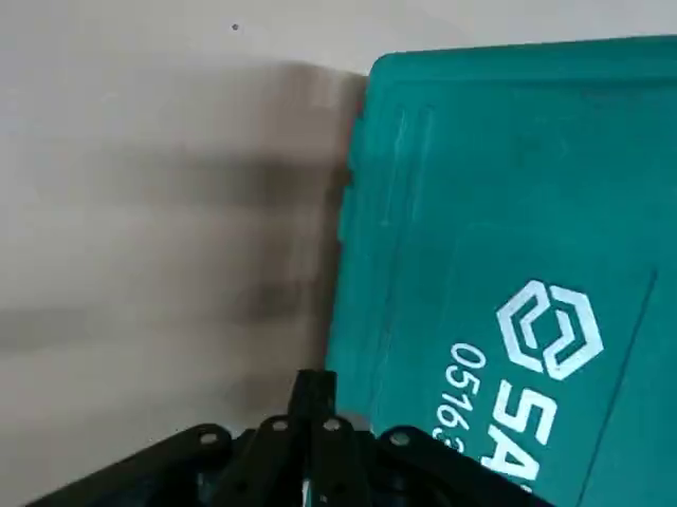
Could you check which is nearer to the camera, the spot at pixel <272, 431> or the spot at pixel <133, 368>? Answer in JSON.

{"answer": "spot at pixel <272, 431>"}

Please tell me whether the spot at pixel <563, 484> or the spot at pixel <383, 267> is farther from the camera. Answer in JSON.

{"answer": "spot at pixel <383, 267>"}

What's the depth to the spot at pixel <238, 346>? Use inches. Answer in JSON.

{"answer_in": 11.6}

The spot at pixel <62, 316> — depth? Use inches. Answer in JSON.

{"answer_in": 9.0}

What is the depth value of the spot at pixel <384, 105>? Use inches. Answer in JSON.

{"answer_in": 8.9}

